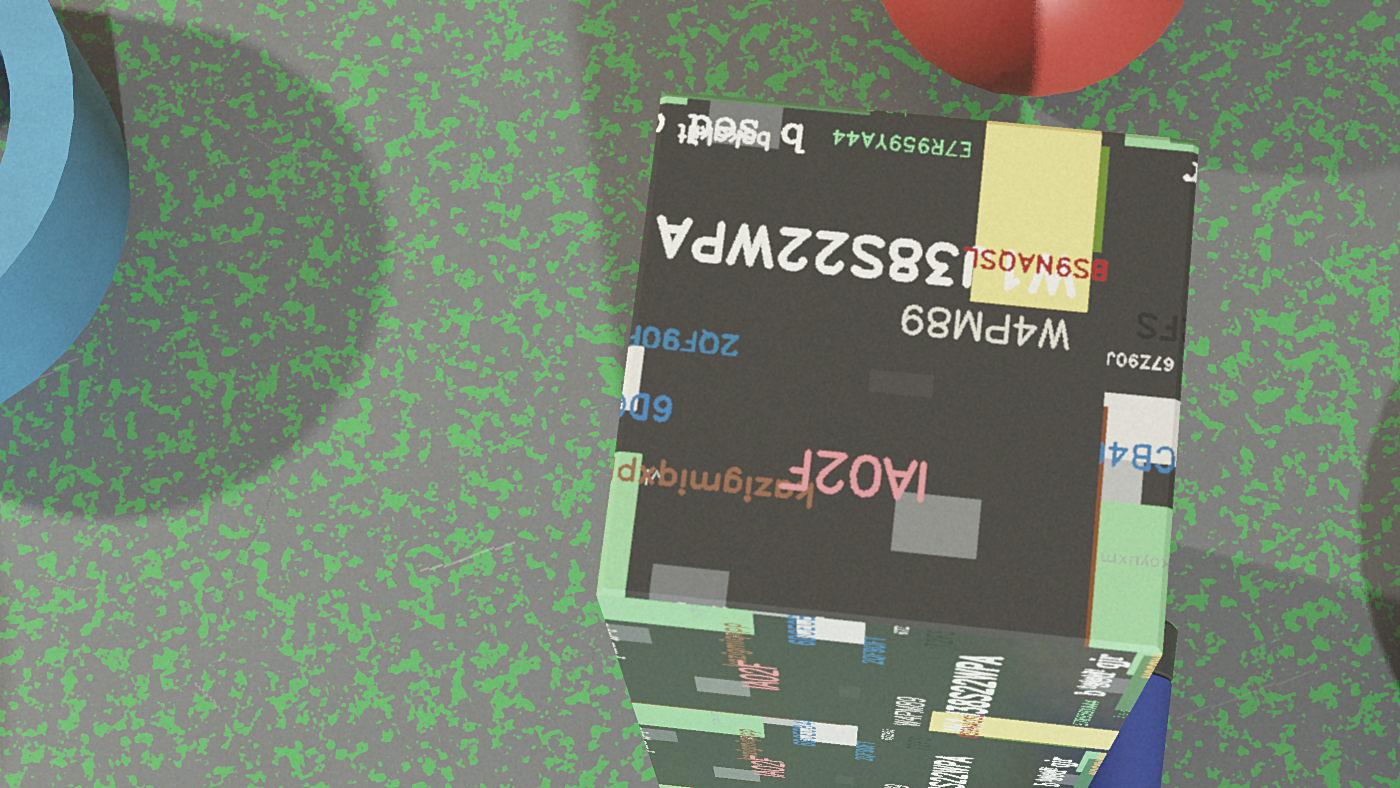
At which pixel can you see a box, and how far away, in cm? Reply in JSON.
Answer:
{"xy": [896, 445], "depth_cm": 37.2}

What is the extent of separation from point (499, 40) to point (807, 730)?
0.218 metres

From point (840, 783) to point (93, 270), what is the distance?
19.9 centimetres

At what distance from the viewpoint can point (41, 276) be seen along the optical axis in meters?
0.564

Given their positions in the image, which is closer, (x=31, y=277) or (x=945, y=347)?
(x=945, y=347)

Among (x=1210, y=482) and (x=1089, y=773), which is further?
(x=1210, y=482)

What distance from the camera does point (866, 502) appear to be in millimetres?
370

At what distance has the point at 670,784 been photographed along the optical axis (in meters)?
0.511

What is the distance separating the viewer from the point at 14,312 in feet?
1.849

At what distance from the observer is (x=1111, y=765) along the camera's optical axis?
0.544 metres

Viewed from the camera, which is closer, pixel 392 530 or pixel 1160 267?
pixel 1160 267

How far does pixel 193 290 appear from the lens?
0.597m

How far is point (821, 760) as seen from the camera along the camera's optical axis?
0.469 m

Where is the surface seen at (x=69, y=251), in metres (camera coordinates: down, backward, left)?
(-0.028, -0.571, 0.125)

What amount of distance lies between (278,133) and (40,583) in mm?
107

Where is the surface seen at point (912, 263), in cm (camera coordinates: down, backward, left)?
(-1.7, -37.9, -2.8)

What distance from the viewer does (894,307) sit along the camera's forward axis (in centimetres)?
37.7

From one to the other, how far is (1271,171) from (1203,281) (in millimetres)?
28
